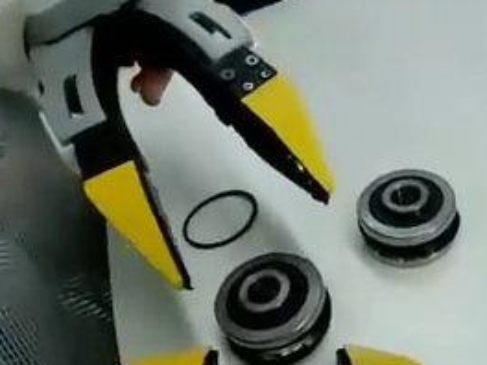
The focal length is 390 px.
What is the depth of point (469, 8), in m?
0.371
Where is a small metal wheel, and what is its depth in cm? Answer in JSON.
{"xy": [273, 308], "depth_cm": 12.8}
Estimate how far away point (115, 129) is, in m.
0.136
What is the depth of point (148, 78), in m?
0.192
